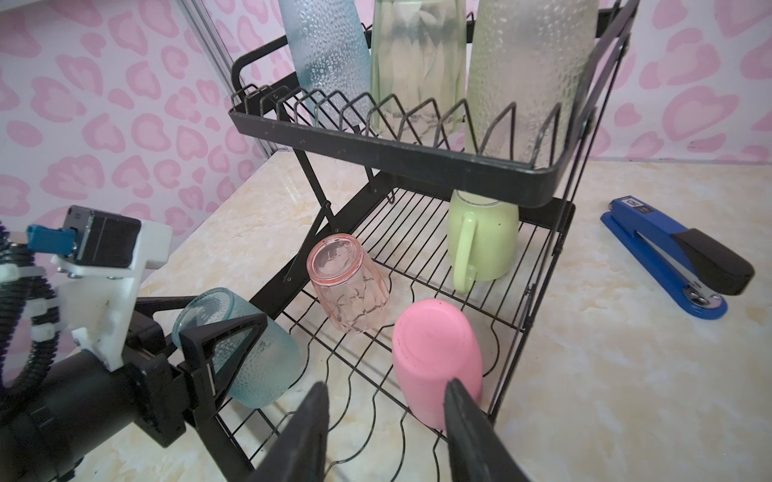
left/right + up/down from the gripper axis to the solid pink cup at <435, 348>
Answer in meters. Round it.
You'd move 0.04 meters right and 0.06 meters down.

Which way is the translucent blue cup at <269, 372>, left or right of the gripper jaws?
Looks like left.

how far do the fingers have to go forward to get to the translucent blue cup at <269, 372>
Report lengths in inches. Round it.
Approximately 5 inches.

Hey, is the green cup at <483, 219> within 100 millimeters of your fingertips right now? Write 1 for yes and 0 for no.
0

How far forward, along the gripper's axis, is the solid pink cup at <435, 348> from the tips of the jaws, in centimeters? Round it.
Still 8 centimeters.

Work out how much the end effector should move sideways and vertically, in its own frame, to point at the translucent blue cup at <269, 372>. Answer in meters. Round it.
It's 0.12 meters left and 0.15 meters down.

